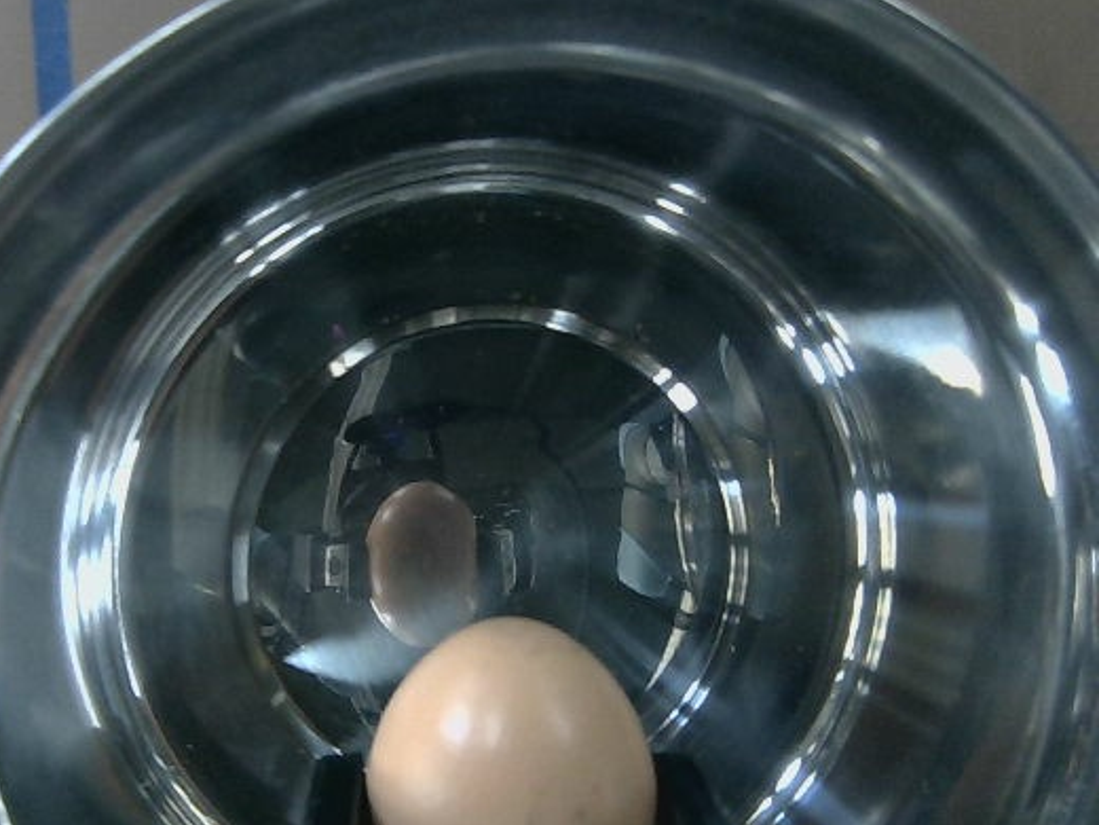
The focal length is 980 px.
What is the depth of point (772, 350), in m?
0.237
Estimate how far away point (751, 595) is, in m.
0.258
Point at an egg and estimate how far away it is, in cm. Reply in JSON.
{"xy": [510, 764], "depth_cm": 12.9}
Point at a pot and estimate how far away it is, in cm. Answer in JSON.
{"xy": [679, 257], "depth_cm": 22.7}
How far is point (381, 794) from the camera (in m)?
0.137
